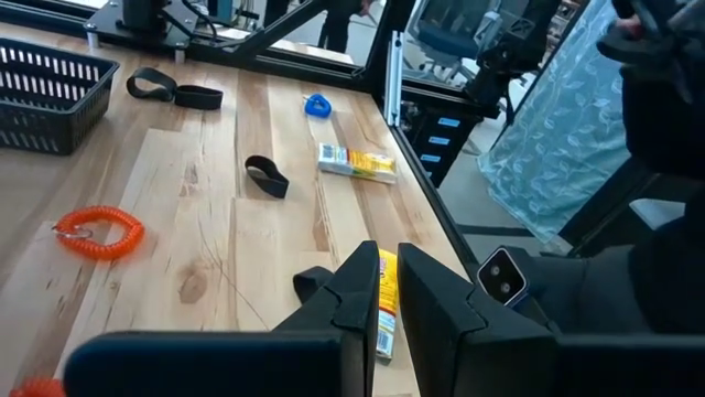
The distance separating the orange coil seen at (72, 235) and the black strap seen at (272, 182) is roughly 16.3 cm.
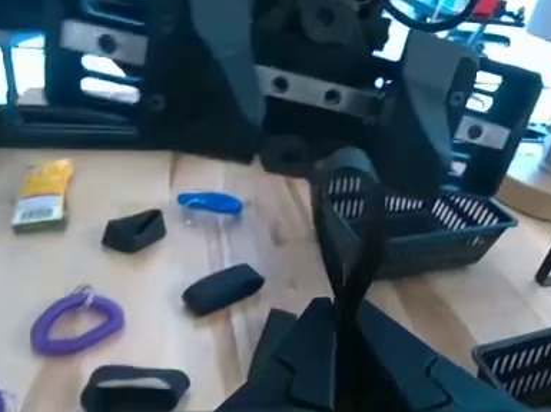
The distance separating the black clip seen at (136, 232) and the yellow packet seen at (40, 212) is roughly 8.1 cm.
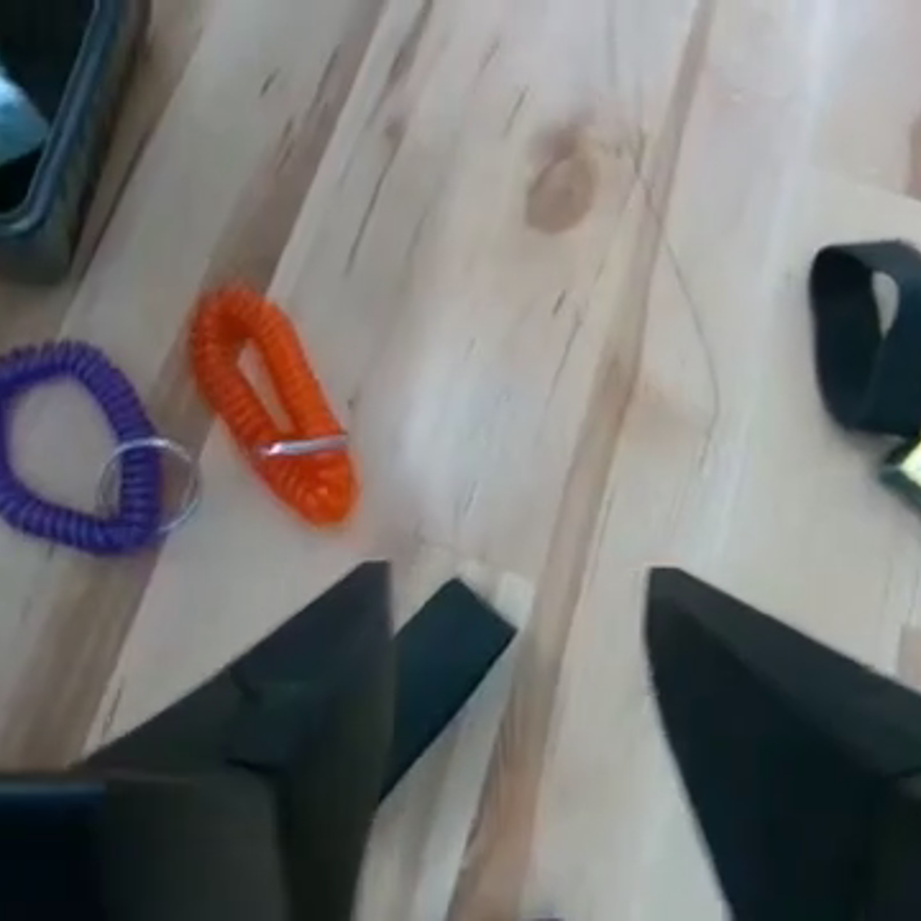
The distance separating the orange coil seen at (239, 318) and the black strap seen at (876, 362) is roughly 16.0 cm.
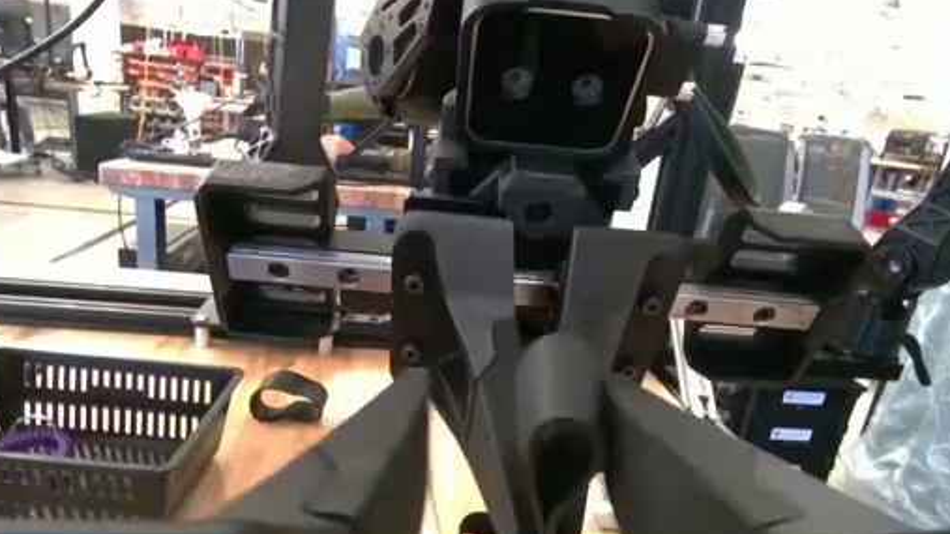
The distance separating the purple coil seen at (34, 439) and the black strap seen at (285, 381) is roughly 14.8 cm.
